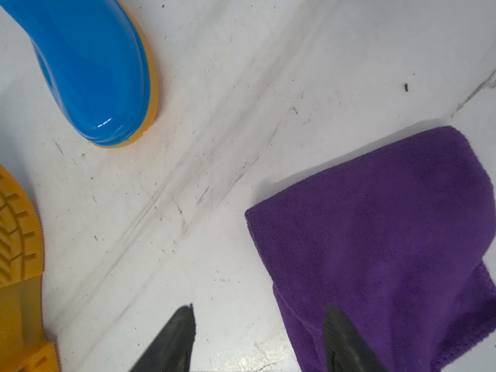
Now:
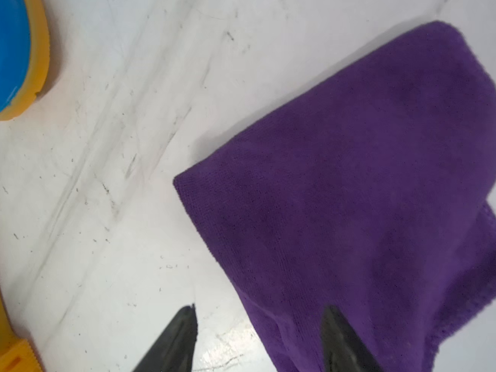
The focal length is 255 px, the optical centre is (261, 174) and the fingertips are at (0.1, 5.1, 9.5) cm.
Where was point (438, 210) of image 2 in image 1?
[446, 263]
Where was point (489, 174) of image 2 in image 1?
[484, 241]
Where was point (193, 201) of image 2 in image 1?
[261, 231]
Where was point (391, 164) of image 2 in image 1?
[411, 224]
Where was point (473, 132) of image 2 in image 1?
[473, 209]
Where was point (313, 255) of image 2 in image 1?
[348, 284]
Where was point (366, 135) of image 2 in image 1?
[394, 200]
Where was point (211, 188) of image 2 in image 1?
[275, 223]
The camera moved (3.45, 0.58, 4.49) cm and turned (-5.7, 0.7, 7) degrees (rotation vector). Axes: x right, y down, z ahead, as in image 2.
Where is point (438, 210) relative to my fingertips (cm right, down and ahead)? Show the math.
Match in image 1: (446, 263)
Lens distortion: small
Corrected for the turn = (446, 263) rotated by (5.7, -0.7, -7) degrees = (444, 213)
Parallax in x = 444 - 438 = 6 px, too small to triangulate
Depth by eye ≈ 11.3 cm
Right of the camera = (x - centre x) · depth / focal length = (438 - 261) · 11.3 / 255 = 7.8 cm
Down from the camera = (y - centre y) · depth / focal length = (210 - 174) · 11.3 / 255 = 1.6 cm
Offset = (right, down, depth) - fingertips = (7.8, 1.6, 11.3) - (0.1, 5.1, 9.5) = (7.7, -3.5, 1.8) cm
Between the fingers? no
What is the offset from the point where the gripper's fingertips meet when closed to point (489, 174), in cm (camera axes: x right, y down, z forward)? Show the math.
Match in image 1: (484, 241)
Lens distortion: small, but non-square pixels can throw off triangulation
Depth by eye ≈ 11.3 cm
Right of the camera = (x - centre x) · depth / focal length = (489 - 261) · 11.3 / 255 = 10.1 cm
Down from the camera = (y - centre y) · depth / focal length = (174 - 174) · 11.3 / 255 = 0.0 cm
Offset = (right, down, depth) - fingertips = (10.1, 0.0, 11.3) - (0.1, 5.1, 9.5) = (10.0, -5.1, 1.8) cm
Between the fingers? no
